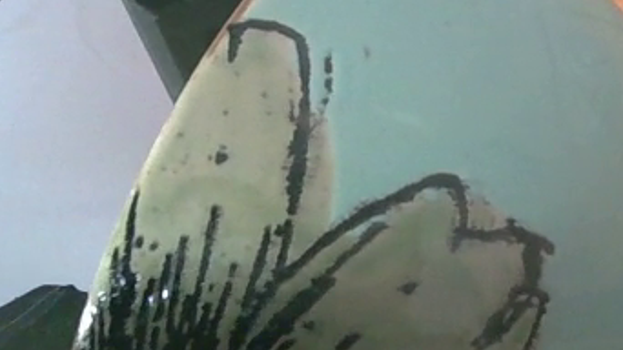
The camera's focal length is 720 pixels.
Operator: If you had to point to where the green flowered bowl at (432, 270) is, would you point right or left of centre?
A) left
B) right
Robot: B
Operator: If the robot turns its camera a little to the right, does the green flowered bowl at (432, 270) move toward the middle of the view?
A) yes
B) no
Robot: A
